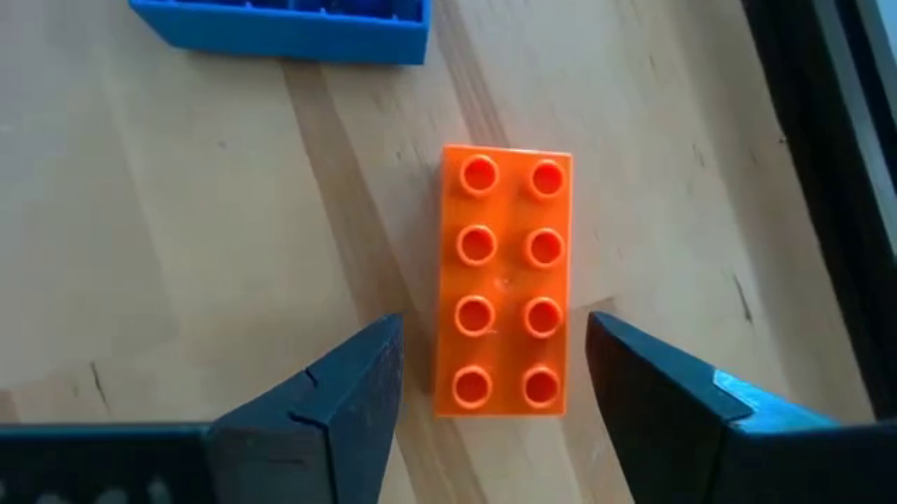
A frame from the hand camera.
<question>In image coordinates where x increases rightward, what sign, negative or positive, does the horizontal displacement from the orange block near (508, 280) to the blue block near (281, 28) have?</question>
<answer>Negative</answer>
<question>In pixel coordinates where y counts downward from the top row, which of the blue block near (281, 28) or the orange block near (508, 280) has the larger y value?</question>
<answer>The orange block</answer>
<question>Scanning the photo from top to bottom, which of the orange block near (508, 280) or the blue block near (281, 28) would you reach last?</question>
<answer>The orange block</answer>
<question>Suppose someone at the camera is told the blue block near (281, 28) is leftward of the orange block near (508, 280). Were they told the truth?</question>
<answer>Yes</answer>
